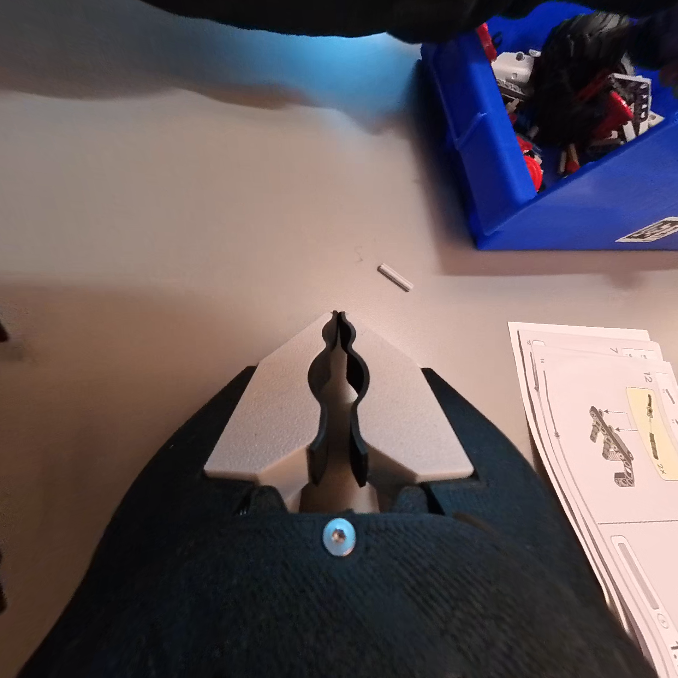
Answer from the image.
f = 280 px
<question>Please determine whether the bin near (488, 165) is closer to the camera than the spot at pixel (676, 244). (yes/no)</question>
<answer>Yes</answer>
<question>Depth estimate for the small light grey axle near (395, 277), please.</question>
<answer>16.9cm</answer>
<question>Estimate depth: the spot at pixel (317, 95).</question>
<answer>19.7cm</answer>
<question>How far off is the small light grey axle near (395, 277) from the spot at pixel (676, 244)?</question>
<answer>25.2cm</answer>
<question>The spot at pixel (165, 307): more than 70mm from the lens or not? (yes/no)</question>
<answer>Yes</answer>
